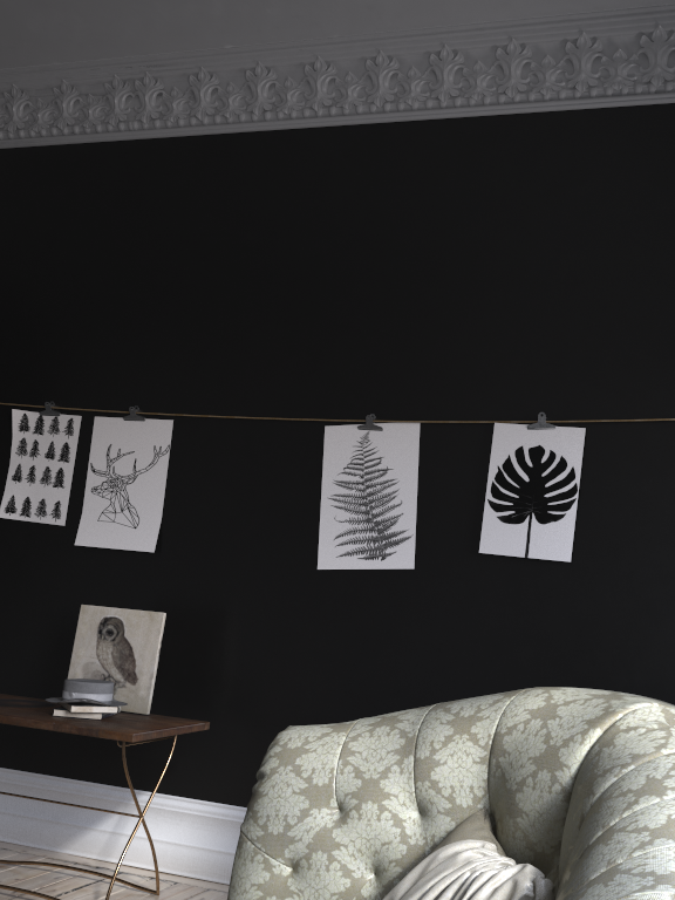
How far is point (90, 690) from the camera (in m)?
4.258
